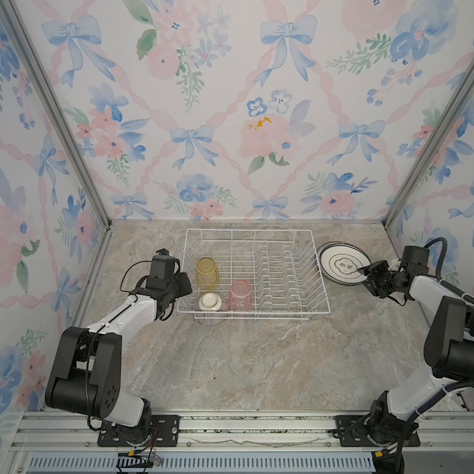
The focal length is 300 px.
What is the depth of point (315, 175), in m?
1.100
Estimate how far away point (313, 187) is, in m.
1.141
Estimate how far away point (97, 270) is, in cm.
109.9
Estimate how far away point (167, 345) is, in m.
0.900
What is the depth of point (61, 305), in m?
0.952
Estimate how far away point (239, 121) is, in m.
0.949
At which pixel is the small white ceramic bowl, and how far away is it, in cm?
(208, 301), 90.9 cm
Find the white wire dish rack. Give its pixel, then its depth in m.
(243, 275), 1.063 m
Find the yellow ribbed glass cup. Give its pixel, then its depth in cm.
(207, 277), 94.6 cm
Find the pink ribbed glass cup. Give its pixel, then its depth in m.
(241, 296), 0.876 m
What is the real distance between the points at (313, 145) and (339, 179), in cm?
19.3
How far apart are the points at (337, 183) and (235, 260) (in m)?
0.491
